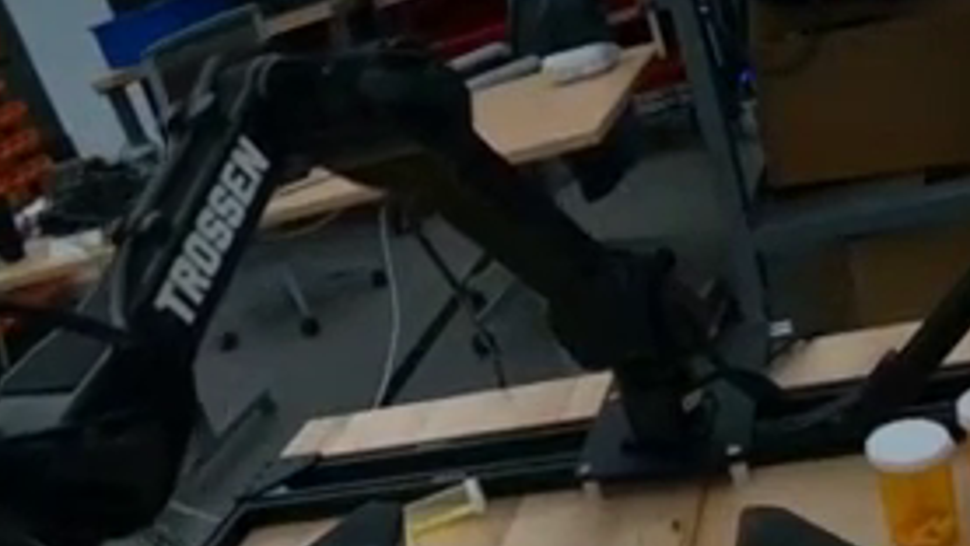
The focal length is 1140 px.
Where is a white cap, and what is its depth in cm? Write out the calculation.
Location: (908, 446)
Opposite edges: (866, 446), (954, 446)
Span in pixels = 954 - 866 = 88 px
Physical span ≈ 4.8 cm
Depth = focal length * physical span / span in pixels = 1140 * 4.8 / 88 = 62.2 cm
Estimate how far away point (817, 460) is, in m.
0.774
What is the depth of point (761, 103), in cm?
240.7
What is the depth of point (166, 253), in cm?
45.3
